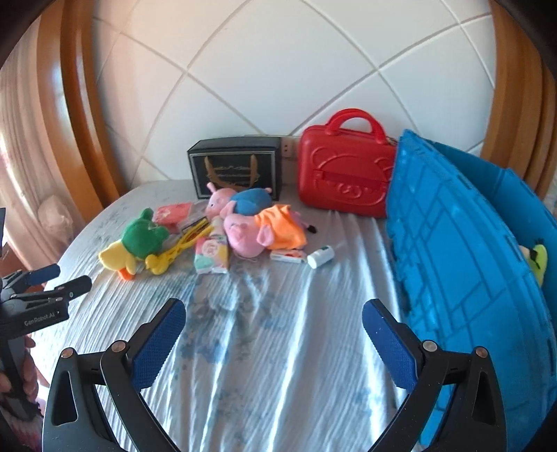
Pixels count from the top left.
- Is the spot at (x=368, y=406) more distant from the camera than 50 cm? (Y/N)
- N
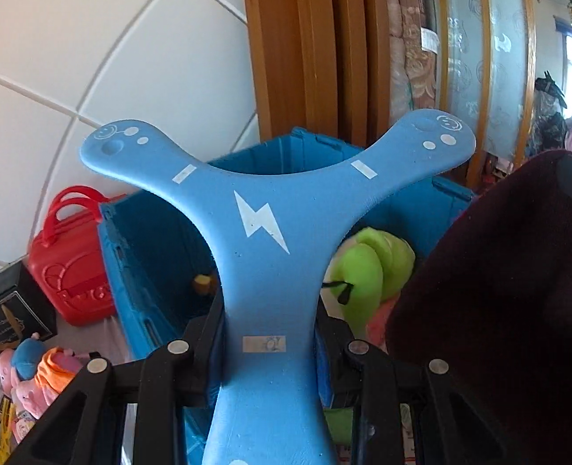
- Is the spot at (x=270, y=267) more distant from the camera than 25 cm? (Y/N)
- N
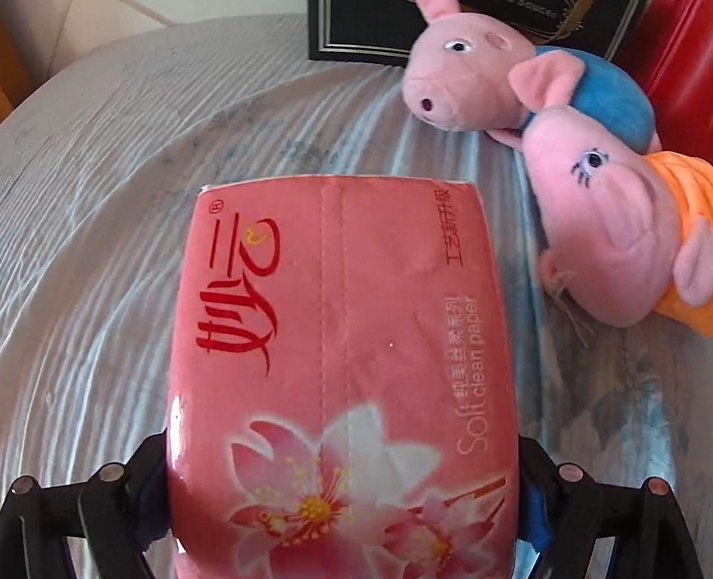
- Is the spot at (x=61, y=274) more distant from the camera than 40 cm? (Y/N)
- N
